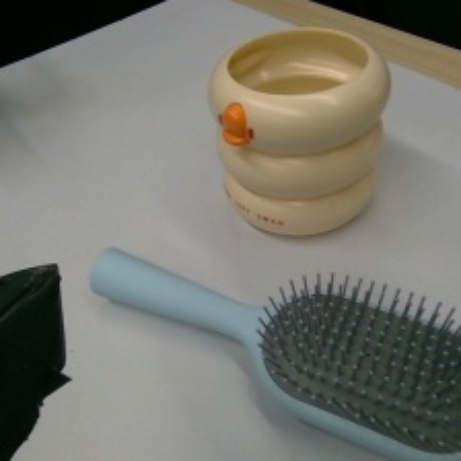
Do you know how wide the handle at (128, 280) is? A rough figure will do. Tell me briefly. The handle at (128, 280): about 1 in.
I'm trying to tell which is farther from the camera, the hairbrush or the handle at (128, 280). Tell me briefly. I think the handle.
